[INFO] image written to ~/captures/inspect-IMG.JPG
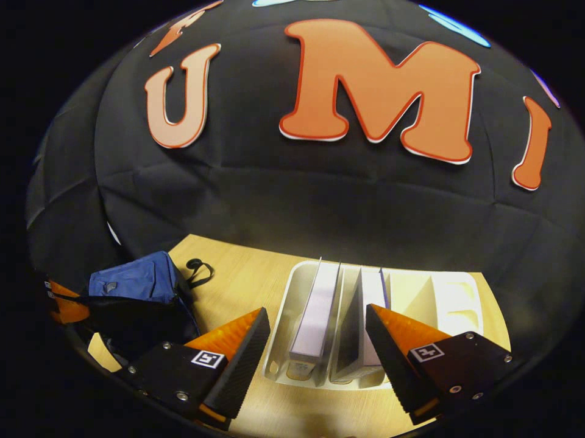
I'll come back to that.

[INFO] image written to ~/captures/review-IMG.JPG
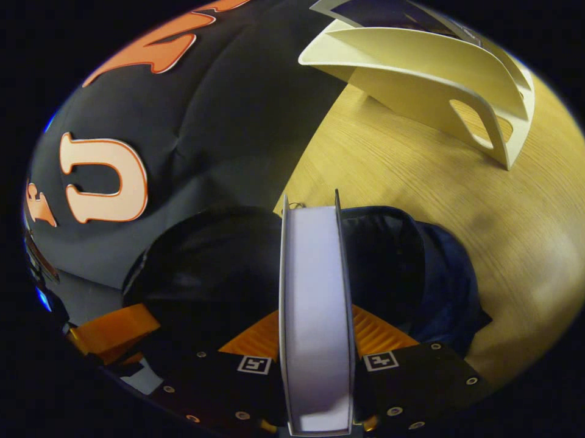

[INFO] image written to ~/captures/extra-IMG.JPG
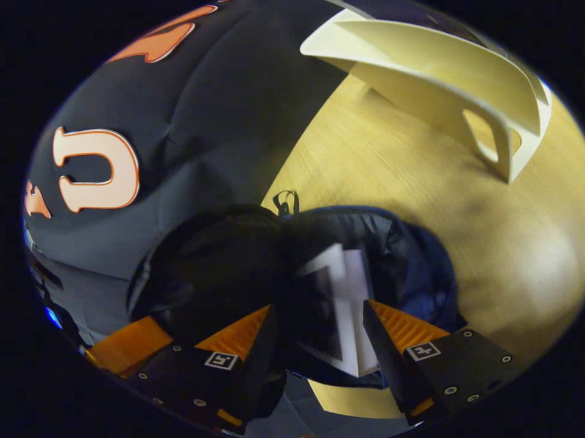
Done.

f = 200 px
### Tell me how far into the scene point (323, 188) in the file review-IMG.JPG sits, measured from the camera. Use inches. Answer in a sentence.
Its depth is about 16.0 in.

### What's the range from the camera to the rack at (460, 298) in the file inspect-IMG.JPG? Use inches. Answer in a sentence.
The camera is 8.2 in from the rack at (460, 298) in the file inspect-IMG.JPG.

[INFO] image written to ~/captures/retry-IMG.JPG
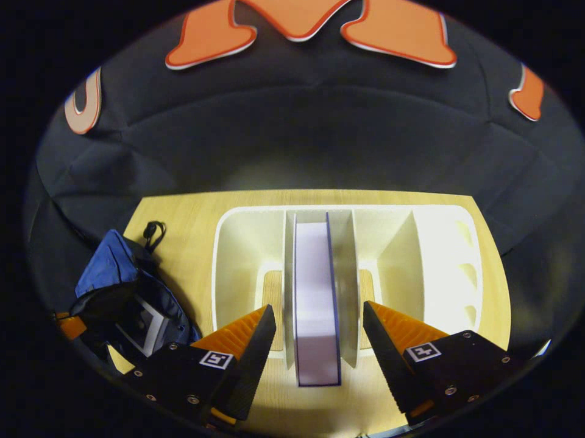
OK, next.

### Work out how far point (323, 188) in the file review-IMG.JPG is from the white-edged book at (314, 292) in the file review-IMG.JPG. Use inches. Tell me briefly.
12.7 in

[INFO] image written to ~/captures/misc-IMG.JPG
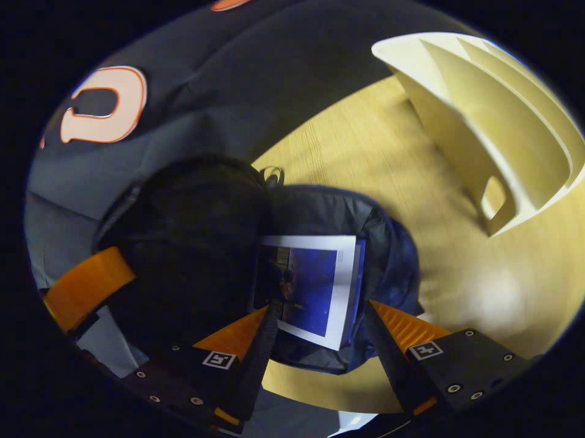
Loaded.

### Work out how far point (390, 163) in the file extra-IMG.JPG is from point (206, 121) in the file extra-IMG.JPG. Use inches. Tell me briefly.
About 13.7 in, straight-line.

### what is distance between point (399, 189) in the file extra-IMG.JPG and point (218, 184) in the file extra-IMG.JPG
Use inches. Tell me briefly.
Looks like 17.2 in.

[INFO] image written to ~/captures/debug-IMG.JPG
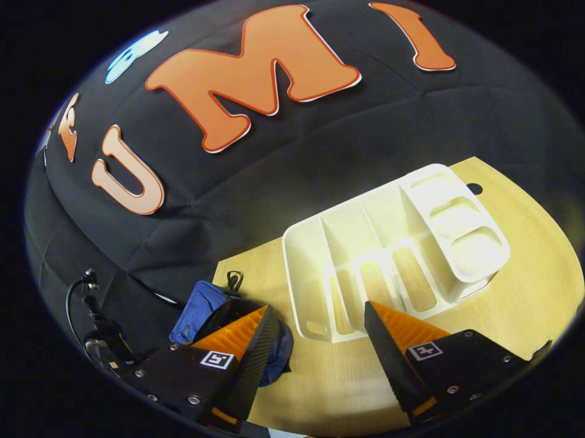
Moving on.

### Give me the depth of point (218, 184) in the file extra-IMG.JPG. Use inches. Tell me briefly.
Roughly 19.4 in from the viewpoint.

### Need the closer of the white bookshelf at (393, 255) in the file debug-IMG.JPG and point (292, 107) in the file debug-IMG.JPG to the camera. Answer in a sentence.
Point (292, 107) in the file debug-IMG.JPG sits closer.

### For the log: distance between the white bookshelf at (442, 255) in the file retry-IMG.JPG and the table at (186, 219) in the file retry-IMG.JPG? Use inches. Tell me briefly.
~21.7 in

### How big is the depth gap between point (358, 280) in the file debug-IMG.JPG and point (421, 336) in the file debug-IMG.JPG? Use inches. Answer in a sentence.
I'd say 12.7 in.

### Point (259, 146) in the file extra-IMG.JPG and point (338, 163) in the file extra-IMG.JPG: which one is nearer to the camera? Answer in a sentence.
Point (338, 163) in the file extra-IMG.JPG is closer to the camera.

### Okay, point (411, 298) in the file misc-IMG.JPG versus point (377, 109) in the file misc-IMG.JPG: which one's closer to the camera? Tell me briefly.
Point (411, 298) in the file misc-IMG.JPG.

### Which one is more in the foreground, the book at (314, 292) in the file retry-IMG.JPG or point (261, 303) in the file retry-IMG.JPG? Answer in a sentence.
That would be the book at (314, 292) in the file retry-IMG.JPG.

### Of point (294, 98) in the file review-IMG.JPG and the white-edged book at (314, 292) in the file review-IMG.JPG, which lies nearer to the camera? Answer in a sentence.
The white-edged book at (314, 292) in the file review-IMG.JPG is in front.

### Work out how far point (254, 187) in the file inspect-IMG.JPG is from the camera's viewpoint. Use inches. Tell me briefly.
About 16.9 in from the camera.

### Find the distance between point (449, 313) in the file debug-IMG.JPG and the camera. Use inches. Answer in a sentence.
The depth is 8.6 in.

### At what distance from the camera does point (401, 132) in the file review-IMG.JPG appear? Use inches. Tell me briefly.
Around 9.1 in.

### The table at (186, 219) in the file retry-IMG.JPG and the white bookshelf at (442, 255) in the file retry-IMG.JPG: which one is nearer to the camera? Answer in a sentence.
It's the white bookshelf.

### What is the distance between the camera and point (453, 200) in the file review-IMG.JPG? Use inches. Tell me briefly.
Depth: 6.4 in.

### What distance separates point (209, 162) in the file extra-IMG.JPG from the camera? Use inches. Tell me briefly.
Approximately 16.5 in.

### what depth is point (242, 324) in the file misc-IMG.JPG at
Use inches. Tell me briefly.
Roughly 4.4 in.

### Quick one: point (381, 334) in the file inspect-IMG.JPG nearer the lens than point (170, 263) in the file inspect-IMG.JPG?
yep

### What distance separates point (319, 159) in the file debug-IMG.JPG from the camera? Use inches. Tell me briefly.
Roughly 16.8 in.

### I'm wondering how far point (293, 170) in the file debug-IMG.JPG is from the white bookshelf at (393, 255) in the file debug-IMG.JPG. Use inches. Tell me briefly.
Just about 12.7 in.

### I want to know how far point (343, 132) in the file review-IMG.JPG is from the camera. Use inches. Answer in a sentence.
That's 14.1 in.

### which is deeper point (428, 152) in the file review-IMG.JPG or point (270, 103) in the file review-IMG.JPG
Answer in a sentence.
My answer is point (270, 103) in the file review-IMG.JPG.

